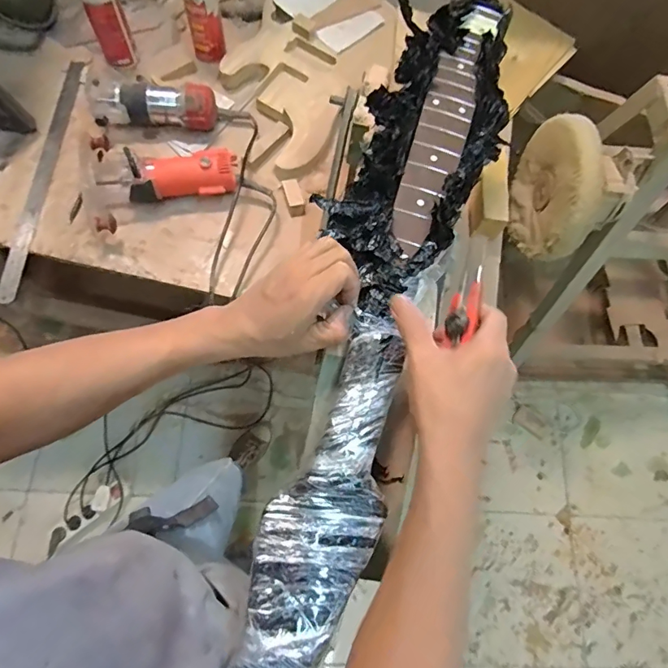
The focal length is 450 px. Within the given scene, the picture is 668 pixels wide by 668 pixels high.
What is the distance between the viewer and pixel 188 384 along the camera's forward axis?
4.634 feet

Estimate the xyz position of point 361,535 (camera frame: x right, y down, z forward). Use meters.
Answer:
(0.023, 0.168, 0.380)

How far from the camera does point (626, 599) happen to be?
1327 mm

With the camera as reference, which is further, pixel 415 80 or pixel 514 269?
pixel 514 269

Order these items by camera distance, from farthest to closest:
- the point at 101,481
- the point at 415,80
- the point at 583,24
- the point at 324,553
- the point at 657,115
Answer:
the point at 101,481
the point at 583,24
the point at 657,115
the point at 415,80
the point at 324,553

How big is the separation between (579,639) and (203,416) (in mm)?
1267

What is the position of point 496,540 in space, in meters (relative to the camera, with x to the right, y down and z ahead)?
(0.492, 0.627, 1.376)

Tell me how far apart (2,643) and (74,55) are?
108.5 centimetres

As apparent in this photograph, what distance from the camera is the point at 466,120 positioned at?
54.4 centimetres

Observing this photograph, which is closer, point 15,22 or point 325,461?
point 325,461

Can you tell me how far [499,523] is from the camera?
4.561ft

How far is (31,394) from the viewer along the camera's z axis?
35.1cm

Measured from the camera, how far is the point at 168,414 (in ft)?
4.570

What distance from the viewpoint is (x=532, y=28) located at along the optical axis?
40.35 inches

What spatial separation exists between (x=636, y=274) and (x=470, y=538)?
1.455 m

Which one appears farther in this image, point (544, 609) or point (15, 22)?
point (544, 609)

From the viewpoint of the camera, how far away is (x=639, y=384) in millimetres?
1499

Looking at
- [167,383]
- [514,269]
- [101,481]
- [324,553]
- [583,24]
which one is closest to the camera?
[324,553]

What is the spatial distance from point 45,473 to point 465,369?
137.8 cm

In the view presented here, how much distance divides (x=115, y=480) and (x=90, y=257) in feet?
2.544

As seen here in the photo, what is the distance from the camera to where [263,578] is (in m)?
0.363

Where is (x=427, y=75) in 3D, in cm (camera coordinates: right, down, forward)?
(11.1, -30.6, 53.6)

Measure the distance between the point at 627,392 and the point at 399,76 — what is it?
1402mm
